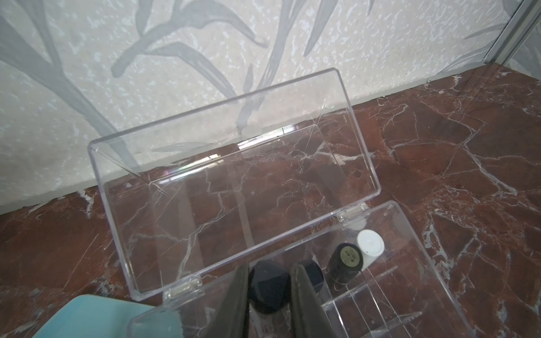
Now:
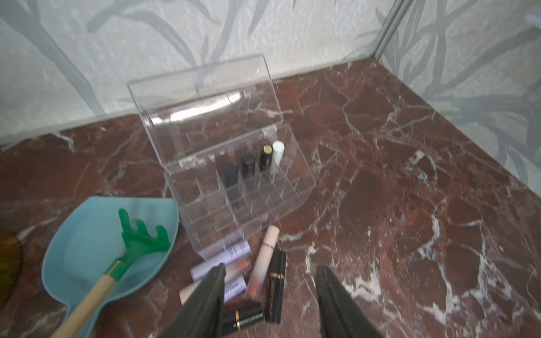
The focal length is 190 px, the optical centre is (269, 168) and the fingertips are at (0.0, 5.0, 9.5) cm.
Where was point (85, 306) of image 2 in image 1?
out of view
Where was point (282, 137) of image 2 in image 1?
[377, 221]
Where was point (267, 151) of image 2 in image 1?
[351, 262]
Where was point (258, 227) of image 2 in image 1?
out of view
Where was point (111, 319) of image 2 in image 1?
out of view
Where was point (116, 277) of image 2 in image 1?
out of view
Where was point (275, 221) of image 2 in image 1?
out of view
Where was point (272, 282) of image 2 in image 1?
out of view
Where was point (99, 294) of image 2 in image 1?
out of view
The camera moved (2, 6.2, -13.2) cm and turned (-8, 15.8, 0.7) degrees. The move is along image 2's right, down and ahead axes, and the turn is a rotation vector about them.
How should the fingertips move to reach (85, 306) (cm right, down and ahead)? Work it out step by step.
Same point in image 1: out of view, so can't triangulate
Depth: about 19.6 cm
Right of the camera: about -19.0 cm
Down from the camera: about 13.4 cm
From the fingertips = (right, down, depth) - fingertips = (-19.0, 13.4, 19.6) - (0.0, 5.0, 9.5) = (-19.0, 8.4, 10.1) cm
Would the fingertips close on that exact spot? no
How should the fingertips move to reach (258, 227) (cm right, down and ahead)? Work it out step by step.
Same point in image 1: out of view, so can't triangulate
Depth: about 29.0 cm
Right of the camera: about -1.6 cm
Down from the camera: about 8.5 cm
From the fingertips = (right, down, depth) - fingertips = (-1.6, 8.5, 29.0) - (0.0, 5.0, 9.5) = (-1.6, 3.5, 19.5) cm
Would the fingertips close on that exact spot? no
